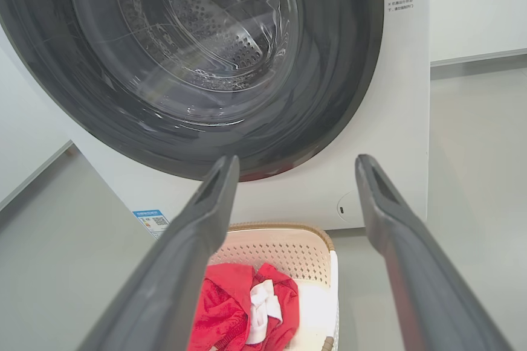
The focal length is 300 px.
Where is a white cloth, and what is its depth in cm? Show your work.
Location: (266, 304)
Edge pixels: (251, 311), (281, 314)
Apparent size = sqrt((281 - 251)^2 + (314 - 311)^2) = 30 px
Actual size: about 4.7 cm
Depth = focal length * actual size / apparent size = 300 * 4.7 / 30 = 47.0 cm
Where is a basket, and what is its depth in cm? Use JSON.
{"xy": [284, 244], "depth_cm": 50.6}
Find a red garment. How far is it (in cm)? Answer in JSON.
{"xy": [223, 324], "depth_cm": 42.0}
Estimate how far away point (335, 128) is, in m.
0.408
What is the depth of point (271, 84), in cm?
40.7
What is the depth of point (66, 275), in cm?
75.4
